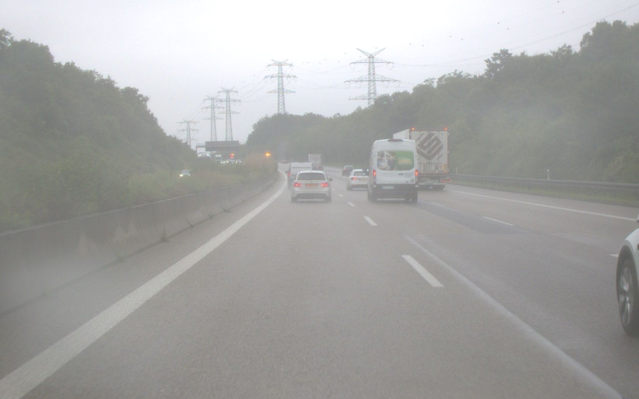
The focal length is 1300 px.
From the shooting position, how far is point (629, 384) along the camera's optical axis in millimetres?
9247

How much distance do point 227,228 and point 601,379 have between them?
74.8ft

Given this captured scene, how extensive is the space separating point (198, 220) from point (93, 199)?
46.1ft

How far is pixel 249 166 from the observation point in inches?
2465

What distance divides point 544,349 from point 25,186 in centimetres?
880

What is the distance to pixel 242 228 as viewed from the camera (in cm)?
3263

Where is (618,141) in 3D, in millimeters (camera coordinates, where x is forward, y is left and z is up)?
(73359, -16849, 3266)

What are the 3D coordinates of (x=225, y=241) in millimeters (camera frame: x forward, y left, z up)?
(27016, 1951, -857)

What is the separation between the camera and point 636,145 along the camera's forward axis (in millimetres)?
70775

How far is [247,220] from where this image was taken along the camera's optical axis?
36.7m

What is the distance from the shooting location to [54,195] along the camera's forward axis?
57.3 feet

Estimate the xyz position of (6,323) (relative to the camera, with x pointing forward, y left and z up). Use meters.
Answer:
(12.64, 3.03, -1.19)

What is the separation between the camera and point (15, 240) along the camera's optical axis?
14.2 meters

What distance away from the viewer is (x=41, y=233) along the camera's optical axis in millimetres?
15244

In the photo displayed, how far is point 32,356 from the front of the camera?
34.2 feet
